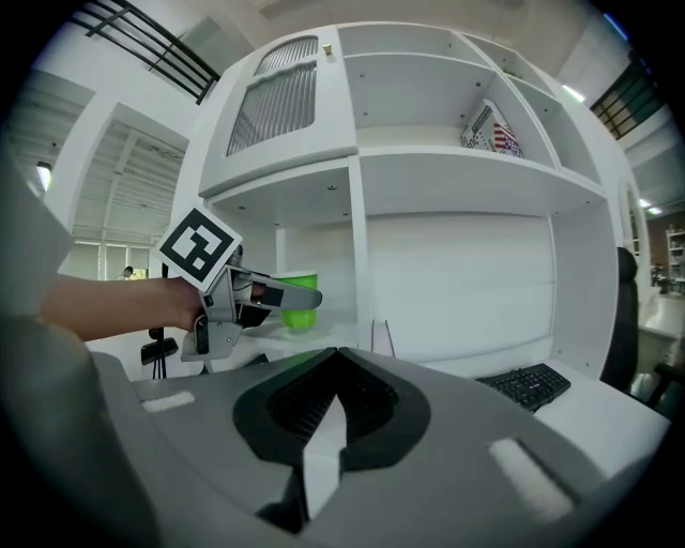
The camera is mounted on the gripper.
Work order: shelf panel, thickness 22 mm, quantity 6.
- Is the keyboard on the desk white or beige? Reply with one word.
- Black
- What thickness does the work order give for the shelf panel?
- The work order gives a thickness of 22 mm.
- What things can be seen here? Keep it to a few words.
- Cup, keyboard, shelves, cabinet door, book-like item, grippers, arm
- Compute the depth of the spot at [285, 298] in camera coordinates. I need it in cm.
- 17.8 centimetres
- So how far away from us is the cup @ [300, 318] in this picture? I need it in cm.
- 21.4 centimetres
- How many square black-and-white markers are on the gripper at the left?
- There is one black-and-white marker on it.
